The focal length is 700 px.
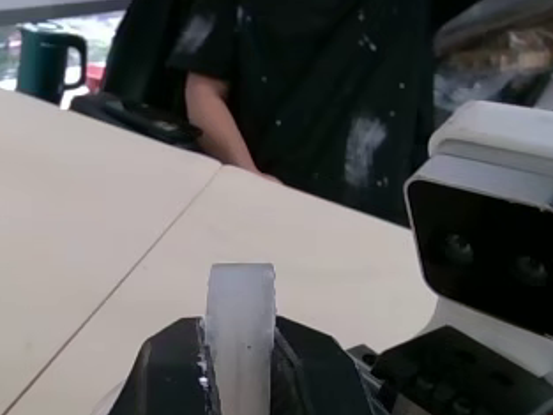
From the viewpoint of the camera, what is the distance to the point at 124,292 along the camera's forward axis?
0.427 meters

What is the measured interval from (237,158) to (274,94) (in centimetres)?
12.4

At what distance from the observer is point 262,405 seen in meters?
0.089

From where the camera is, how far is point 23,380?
0.325m

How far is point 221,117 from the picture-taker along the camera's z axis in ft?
3.537

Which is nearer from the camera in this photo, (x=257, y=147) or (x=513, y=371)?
(x=513, y=371)

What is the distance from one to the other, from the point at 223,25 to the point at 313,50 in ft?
0.466

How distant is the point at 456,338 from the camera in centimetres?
18.4

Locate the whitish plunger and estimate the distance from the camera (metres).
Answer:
[242,348], 0.090 metres

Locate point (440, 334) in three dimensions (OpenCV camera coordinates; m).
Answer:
(0.042, 0.033, 0.186)

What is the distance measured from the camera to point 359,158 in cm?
112.4

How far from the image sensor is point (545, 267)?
0.154 m

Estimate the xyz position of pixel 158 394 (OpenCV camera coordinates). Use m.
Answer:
(-0.013, 0.020, 0.074)

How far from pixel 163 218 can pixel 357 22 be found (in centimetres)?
64.3

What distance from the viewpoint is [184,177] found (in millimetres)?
623

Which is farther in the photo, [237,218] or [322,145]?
[322,145]

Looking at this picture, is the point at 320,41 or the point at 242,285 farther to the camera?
the point at 320,41
